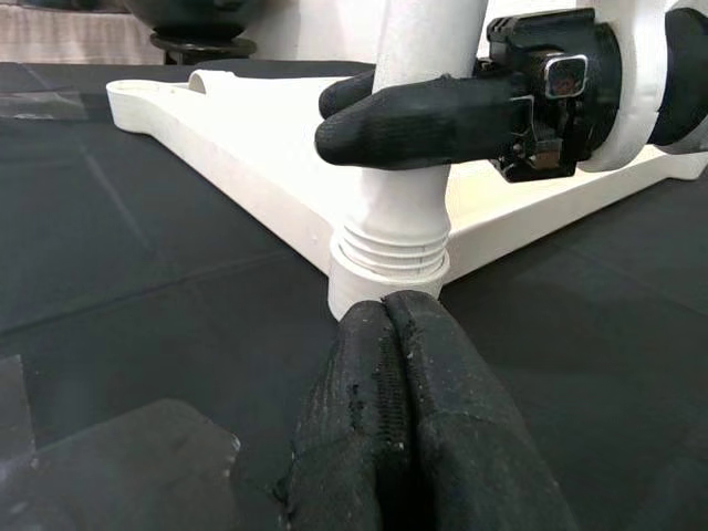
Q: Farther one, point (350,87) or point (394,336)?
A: In this photo, of point (350,87) and point (394,336), the more distant one is point (350,87).
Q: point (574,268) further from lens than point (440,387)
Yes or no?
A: yes
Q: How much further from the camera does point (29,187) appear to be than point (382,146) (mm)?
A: The additional distance from the camera to point (29,187), beyond point (382,146), is 195 millimeters.
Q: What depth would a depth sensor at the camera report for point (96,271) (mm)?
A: The range from the camera to point (96,271) is 225 millimeters.
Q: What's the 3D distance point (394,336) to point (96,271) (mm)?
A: Point (394,336) and point (96,271) sit about 198 millimeters from each other.
